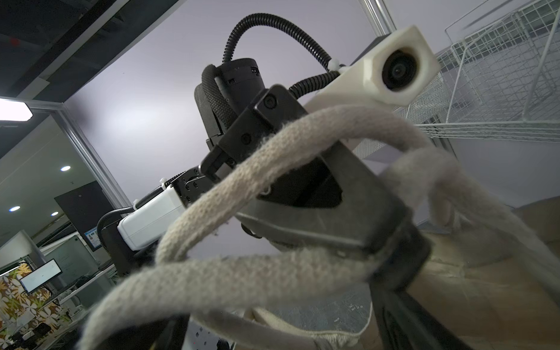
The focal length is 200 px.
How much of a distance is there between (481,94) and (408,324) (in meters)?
0.54

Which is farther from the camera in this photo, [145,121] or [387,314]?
[145,121]

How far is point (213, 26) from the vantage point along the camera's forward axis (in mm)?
593

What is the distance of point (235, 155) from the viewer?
0.12 metres

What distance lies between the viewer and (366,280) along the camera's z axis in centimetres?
5.4

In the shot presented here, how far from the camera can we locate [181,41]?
608 mm

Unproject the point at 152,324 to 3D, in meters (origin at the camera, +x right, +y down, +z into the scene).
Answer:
(-0.038, 0.042, 0.062)

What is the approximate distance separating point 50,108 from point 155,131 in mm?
362

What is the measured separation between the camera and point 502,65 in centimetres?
34.6

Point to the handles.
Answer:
[255,169]

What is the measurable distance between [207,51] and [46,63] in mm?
2291

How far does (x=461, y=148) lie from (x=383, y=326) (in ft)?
2.25

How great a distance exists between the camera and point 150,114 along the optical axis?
660mm

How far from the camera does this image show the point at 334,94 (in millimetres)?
132

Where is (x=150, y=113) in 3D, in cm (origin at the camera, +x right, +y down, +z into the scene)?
(-42.7, -19.2, 65.9)

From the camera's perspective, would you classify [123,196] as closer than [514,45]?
No

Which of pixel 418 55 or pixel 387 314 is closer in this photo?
pixel 387 314

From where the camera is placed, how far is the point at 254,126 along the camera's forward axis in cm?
11.9
